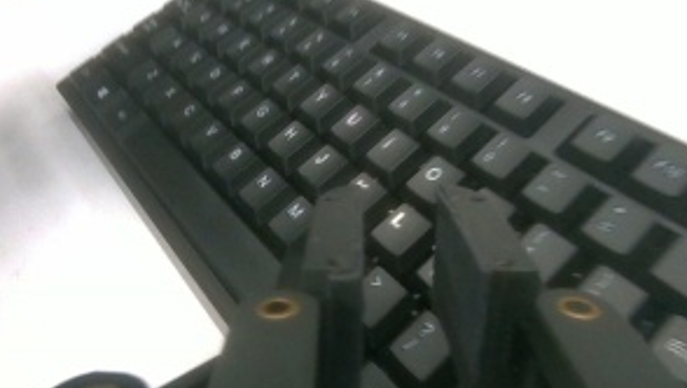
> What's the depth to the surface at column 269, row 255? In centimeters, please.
About 15.5cm
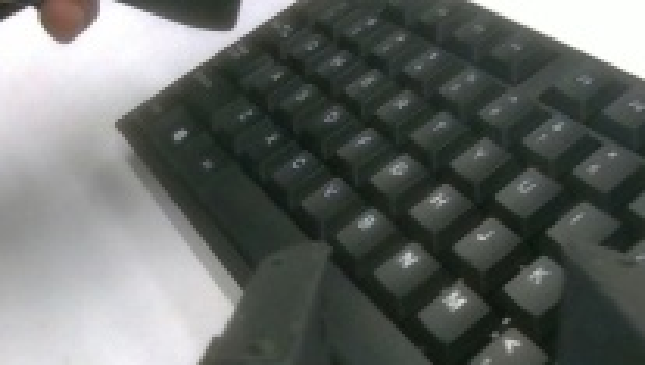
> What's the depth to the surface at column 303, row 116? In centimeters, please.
About 23.3cm
